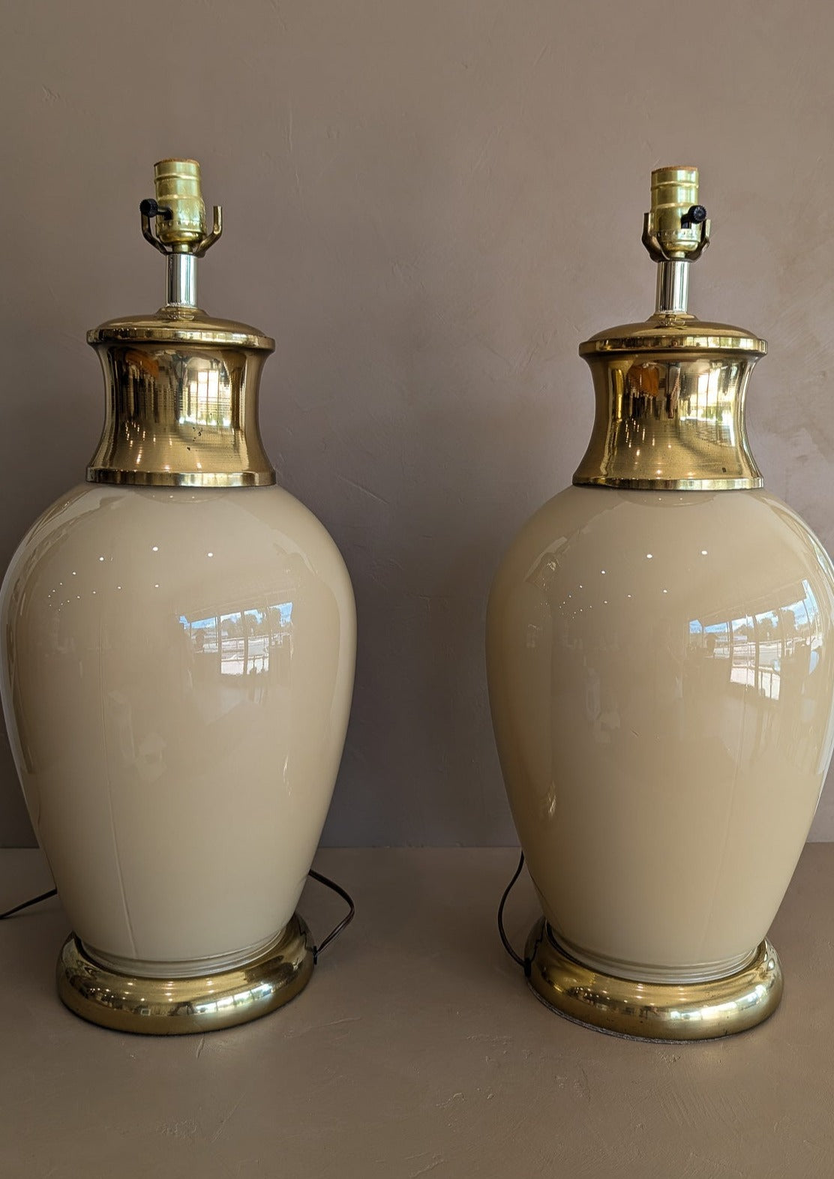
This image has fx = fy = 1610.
Input: check: width of the brass socket shell at (179,203) < 7cm?
Output: Yes.
Input: Please tell me how long the round brass base at (654,997) is.
Output: The longest visible dimension of the round brass base at (654,997) is 17.9cm.
Input: What's the end-to-end length of the brass lamp base at (187,994)?
Output: Physically, the brass lamp base at (187,994) is about 17.7cm in length.
Input: camera to the brass socket shell at (179,203) distance pls
Output: In camera coordinates, the brass socket shell at (179,203) has a depth of 113.6cm.
Input: The round brass base at (654,997) from the brass lamp base at (187,994), distance?
Output: The distance separating the round brass base at (654,997) and the brass lamp base at (187,994) is roughly 33.3cm.
